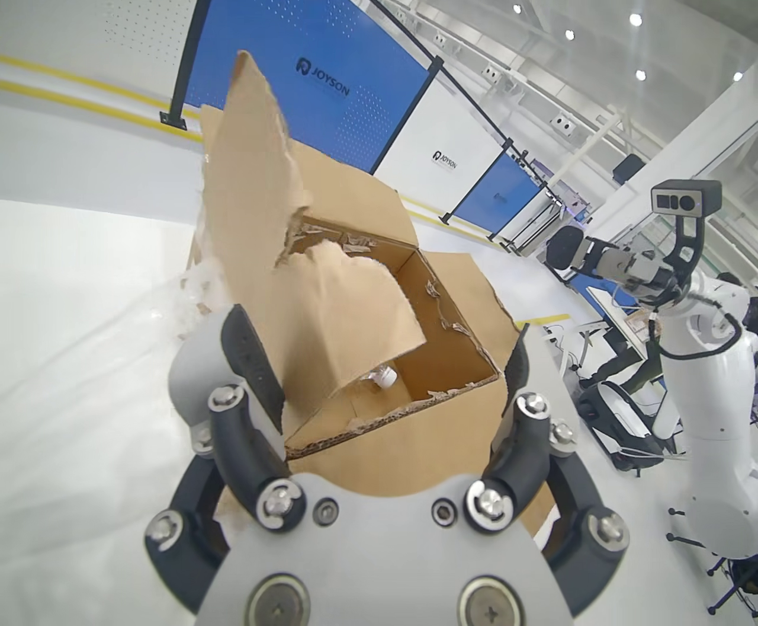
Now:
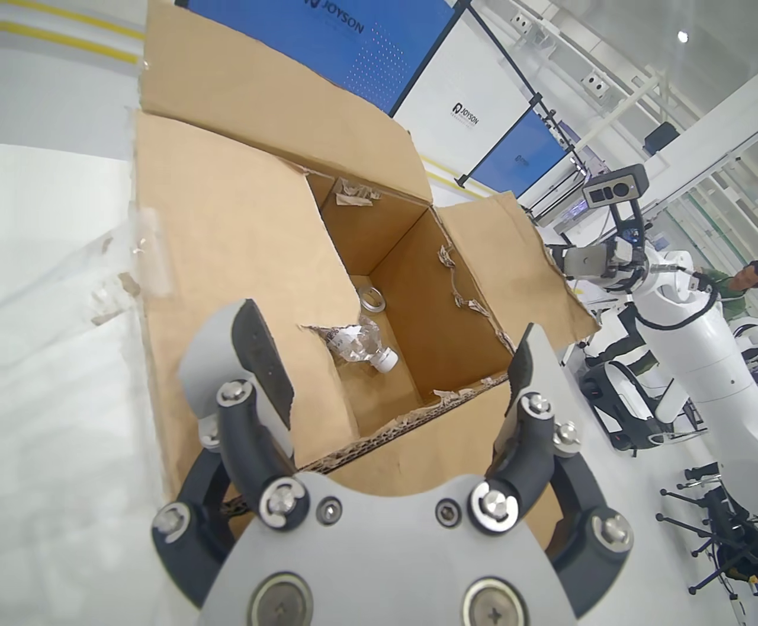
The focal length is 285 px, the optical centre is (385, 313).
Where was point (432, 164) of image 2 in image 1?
[418, 205]
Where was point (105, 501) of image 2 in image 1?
[168, 493]
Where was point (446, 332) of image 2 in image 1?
[436, 351]
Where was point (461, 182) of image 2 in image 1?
[445, 220]
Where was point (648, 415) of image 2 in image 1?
[645, 432]
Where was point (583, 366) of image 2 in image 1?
[577, 388]
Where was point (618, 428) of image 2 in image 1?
[618, 448]
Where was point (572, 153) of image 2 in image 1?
[546, 188]
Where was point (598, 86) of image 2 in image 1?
[566, 126]
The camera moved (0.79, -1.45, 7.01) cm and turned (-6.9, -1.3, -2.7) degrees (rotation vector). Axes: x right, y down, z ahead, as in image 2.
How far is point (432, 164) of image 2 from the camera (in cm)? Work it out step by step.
Match in image 1: (418, 205)
Lens distortion: small
With the camera's turn undone = (418, 205) rotated by (6.9, 1.3, 2.7) degrees = (433, 165)
Disparity in x = 433 − 432 = 1 px, too small to triangulate
Depth by eye ≈ 292.0 cm
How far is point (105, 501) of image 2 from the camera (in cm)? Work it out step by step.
Match in image 1: (168, 493)
Lens distortion: too large to triangulate
Depth by eye ≈ 18.1 cm
